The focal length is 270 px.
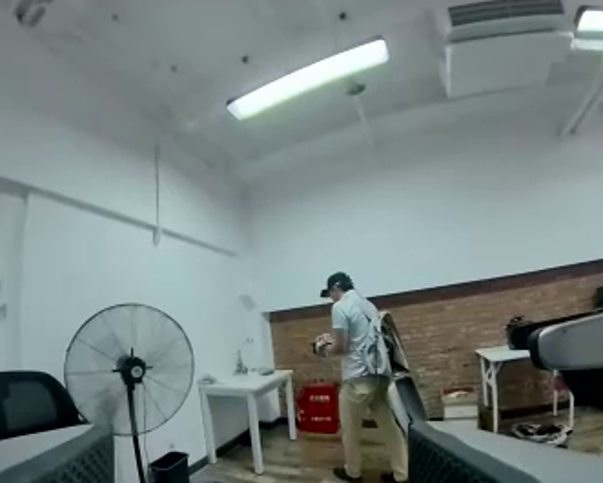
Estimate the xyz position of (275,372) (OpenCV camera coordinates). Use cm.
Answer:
(-25.2, 138.5, 268.7)

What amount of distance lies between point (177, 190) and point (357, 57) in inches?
74.35

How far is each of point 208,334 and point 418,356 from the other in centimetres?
217.6

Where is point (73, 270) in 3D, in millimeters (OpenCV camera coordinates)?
(-1438, 134, 1406)

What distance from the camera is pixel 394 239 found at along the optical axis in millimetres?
2917

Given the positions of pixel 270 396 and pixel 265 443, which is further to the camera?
pixel 270 396

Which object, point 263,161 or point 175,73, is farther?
point 263,161

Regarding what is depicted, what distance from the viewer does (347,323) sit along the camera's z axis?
1775 millimetres

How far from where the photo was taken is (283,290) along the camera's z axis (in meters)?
3.214

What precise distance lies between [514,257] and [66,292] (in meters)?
3.786

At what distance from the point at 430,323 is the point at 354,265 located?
101.7 centimetres

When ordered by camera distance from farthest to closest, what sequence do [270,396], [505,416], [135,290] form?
[270,396] → [505,416] → [135,290]

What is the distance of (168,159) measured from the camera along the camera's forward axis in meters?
2.477

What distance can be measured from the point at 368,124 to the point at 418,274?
5.385 ft

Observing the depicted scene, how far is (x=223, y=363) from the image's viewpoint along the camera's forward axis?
8.345 ft

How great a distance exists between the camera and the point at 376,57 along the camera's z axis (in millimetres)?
1754

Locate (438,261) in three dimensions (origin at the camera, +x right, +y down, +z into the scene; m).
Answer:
(1.401, 0.173, 2.728)

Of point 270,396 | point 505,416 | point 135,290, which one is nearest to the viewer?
point 135,290

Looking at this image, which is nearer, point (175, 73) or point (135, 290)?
point (135, 290)

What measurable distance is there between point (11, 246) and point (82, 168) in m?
0.727

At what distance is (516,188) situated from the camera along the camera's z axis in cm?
258.3

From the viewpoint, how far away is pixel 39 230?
1.249 meters

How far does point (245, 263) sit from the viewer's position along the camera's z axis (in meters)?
3.359
